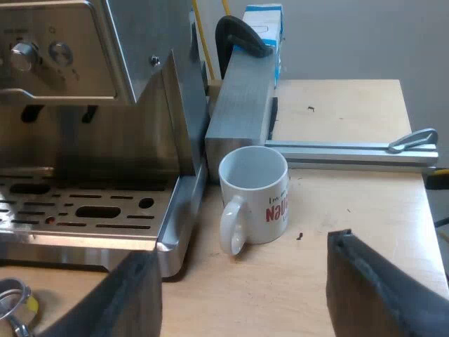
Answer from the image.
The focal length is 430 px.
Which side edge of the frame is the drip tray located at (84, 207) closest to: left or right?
left

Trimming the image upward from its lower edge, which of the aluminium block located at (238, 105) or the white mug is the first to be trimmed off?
the white mug

